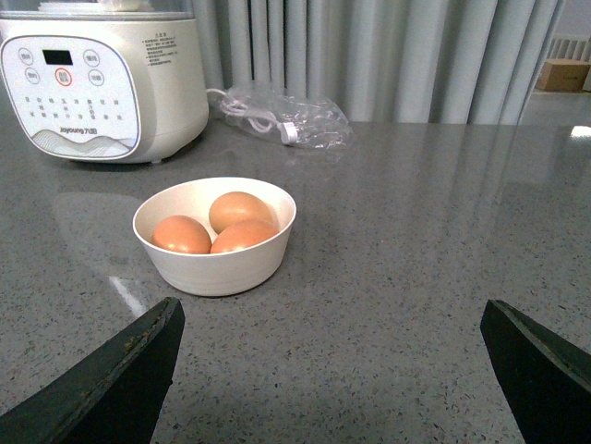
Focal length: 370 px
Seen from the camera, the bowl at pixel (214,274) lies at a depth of 237mm.
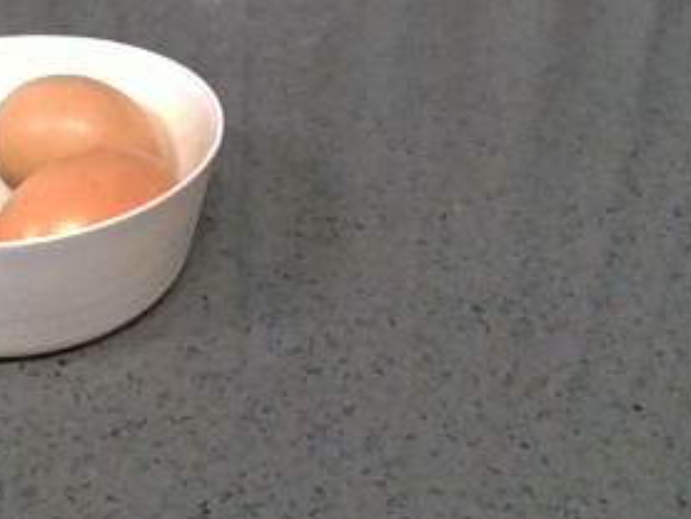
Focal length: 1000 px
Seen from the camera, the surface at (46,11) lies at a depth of 450mm.
